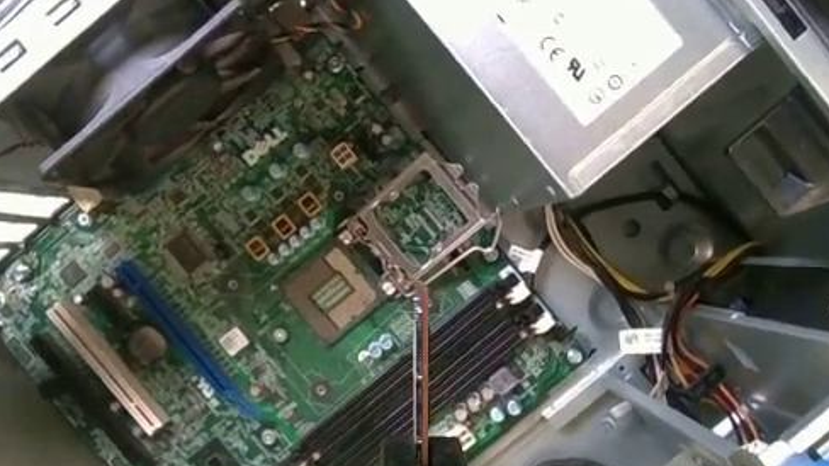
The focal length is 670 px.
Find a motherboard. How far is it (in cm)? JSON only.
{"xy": [213, 322], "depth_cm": 36.7}
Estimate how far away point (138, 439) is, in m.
0.366
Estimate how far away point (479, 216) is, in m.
0.339
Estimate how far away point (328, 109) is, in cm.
36.0
